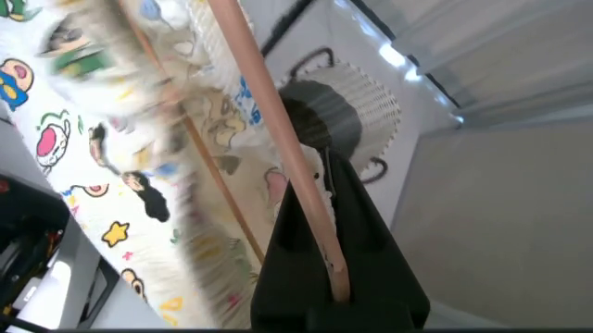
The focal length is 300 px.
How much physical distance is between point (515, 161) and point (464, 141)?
0.27 meters

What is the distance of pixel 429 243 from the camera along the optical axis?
1.24m

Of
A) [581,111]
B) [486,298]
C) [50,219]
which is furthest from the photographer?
[581,111]

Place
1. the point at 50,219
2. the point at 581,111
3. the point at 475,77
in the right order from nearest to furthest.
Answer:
the point at 50,219
the point at 581,111
the point at 475,77

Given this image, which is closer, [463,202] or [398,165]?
[463,202]

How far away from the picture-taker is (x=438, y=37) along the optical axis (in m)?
1.37

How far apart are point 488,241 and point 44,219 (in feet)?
4.41

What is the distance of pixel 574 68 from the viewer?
1.27 meters

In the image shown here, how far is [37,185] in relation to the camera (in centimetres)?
67.9

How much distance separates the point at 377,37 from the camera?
1.49 m

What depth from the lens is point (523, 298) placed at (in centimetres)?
91.6

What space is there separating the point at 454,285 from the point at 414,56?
42.96 inches

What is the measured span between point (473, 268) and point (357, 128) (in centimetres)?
65.8

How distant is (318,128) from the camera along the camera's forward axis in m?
1.16

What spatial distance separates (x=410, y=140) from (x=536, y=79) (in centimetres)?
62.0

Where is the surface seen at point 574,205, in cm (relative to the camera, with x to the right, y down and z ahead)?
(89.8, 12.9, 93.7)

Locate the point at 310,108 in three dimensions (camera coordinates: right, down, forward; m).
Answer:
(0.064, -0.211, 1.112)

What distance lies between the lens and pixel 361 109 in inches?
39.77

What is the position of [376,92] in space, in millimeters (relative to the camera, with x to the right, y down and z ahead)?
(257, -225, 925)

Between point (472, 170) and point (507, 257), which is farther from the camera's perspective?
point (472, 170)

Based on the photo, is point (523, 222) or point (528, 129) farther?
point (528, 129)

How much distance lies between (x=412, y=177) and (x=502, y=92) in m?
0.64

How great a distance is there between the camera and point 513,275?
0.96 meters
